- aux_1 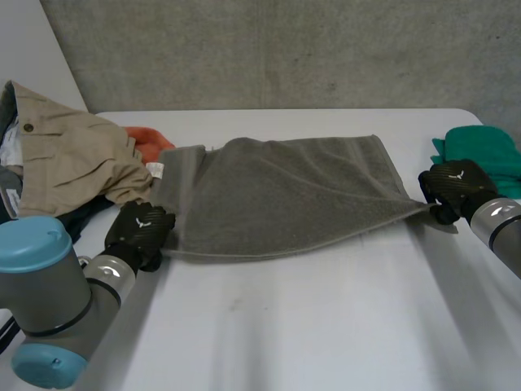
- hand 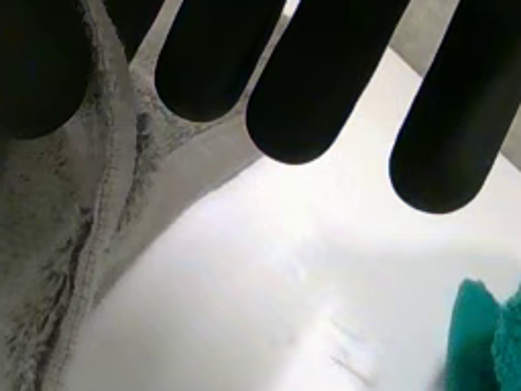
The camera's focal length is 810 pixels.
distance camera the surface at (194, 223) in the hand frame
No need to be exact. The surface at (194, 223) in the hand frame sits about 269 millimeters away.
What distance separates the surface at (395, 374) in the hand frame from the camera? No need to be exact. Roughly 291 millimeters.
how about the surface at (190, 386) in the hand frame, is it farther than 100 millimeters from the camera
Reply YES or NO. YES
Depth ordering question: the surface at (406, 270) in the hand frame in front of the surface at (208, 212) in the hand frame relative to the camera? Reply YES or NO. NO
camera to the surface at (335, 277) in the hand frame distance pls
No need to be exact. 307 millimeters or so.
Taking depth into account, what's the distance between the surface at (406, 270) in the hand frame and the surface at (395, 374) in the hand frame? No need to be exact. approx 72 millimeters
